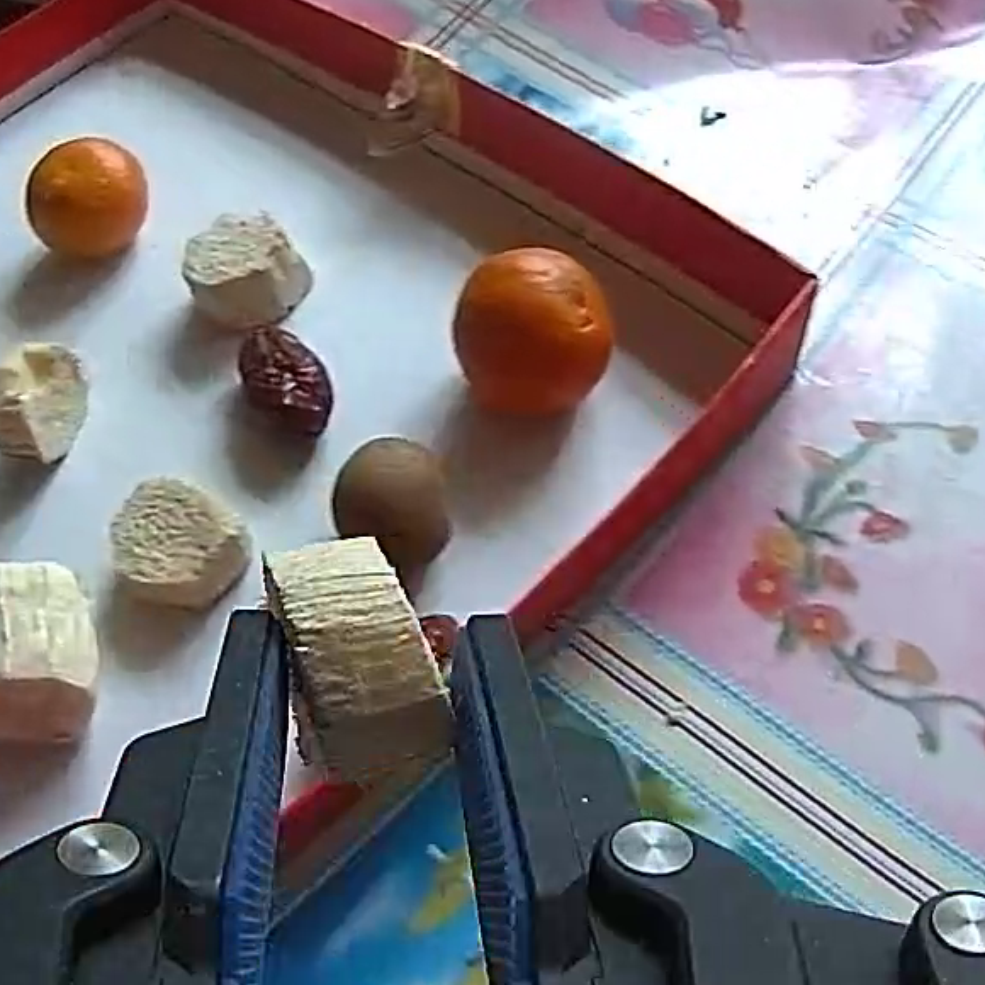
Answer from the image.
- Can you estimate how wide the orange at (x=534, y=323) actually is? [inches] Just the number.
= 1.3
